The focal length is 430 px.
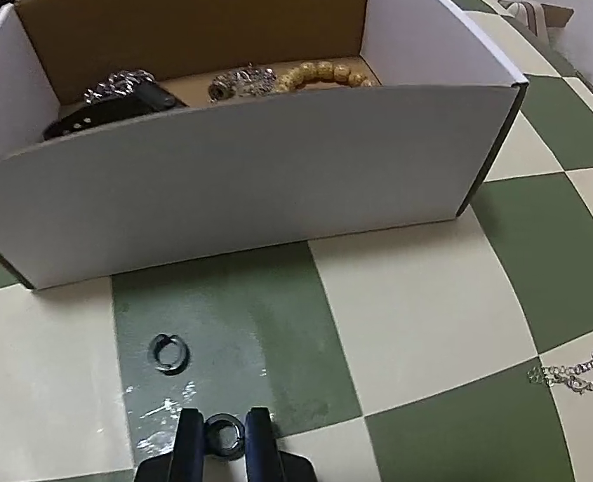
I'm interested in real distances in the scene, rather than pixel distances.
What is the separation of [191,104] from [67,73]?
0.068 m

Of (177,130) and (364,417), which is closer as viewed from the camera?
(177,130)

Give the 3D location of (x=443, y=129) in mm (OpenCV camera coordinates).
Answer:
(45, -35, 123)

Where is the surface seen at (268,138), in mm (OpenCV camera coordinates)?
(-7, -27, 112)

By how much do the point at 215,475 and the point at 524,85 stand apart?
15.2cm

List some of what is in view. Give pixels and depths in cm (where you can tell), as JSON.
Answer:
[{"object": "open white cardboard box", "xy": [217, 197], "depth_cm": 12.8}, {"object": "small dark ring", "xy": [224, 433]}, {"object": "green-and-cream checkered table", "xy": [428, 450], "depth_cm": 12.3}, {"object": "tan bead bracelet", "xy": [323, 77]}, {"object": "black watch", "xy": [113, 109], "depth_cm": 17.4}]

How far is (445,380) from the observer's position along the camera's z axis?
13.5 centimetres

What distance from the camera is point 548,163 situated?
0.647ft

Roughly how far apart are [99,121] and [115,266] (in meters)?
0.078

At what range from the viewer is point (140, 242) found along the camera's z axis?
136 millimetres

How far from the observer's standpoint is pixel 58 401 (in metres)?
0.122

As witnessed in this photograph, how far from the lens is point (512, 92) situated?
0.114m

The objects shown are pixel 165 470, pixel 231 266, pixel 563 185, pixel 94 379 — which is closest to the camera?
pixel 165 470

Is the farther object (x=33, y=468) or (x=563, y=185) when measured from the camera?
(x=563, y=185)

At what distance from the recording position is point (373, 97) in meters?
0.107

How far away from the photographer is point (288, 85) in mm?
199

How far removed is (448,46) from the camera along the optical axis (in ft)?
0.478

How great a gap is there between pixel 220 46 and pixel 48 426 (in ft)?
0.622
